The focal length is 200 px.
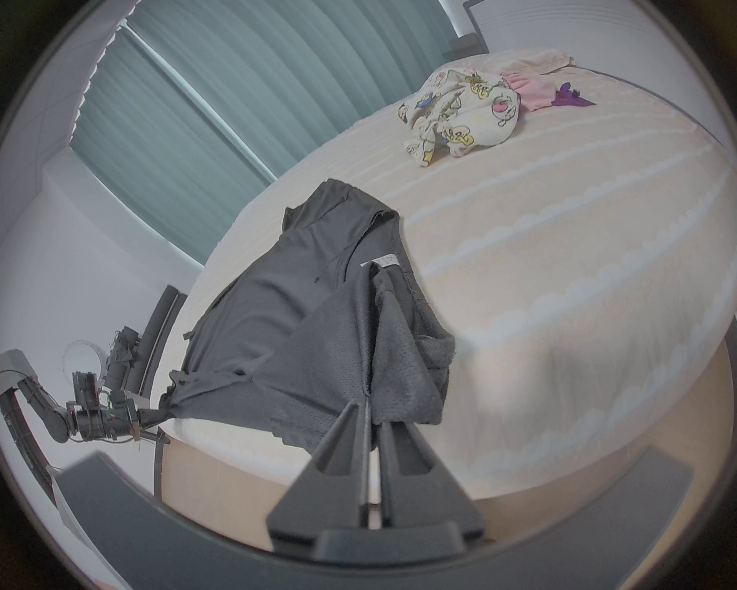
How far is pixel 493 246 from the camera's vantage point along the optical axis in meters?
0.144

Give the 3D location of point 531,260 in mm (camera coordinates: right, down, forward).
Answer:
(121, -26, 121)

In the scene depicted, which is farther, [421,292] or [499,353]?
[421,292]

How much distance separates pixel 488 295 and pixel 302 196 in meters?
0.538

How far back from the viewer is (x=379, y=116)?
0.737m

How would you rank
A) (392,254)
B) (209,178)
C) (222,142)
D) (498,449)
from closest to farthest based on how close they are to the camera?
1. (498,449)
2. (392,254)
3. (222,142)
4. (209,178)

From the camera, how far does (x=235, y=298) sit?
36.0 centimetres

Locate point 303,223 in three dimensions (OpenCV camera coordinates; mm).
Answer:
(-120, -133, 352)

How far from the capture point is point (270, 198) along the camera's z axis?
0.813 m

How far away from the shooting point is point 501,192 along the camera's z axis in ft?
0.550

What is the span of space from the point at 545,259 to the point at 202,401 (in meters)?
0.428

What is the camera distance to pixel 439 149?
0.900 feet

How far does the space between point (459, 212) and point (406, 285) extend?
103 mm

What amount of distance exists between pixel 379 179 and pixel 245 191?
1783 mm

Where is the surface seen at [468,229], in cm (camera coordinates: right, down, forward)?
(9.3, -6.1, 16.7)

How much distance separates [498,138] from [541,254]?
8.35 inches

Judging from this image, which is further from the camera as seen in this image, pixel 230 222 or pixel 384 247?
pixel 230 222

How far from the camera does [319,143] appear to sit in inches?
50.26

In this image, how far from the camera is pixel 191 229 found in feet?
5.440

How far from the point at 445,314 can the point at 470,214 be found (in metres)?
0.110

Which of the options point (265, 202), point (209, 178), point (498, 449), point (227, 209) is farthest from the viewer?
point (227, 209)

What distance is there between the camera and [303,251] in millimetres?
295

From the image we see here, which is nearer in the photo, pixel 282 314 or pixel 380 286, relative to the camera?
pixel 380 286
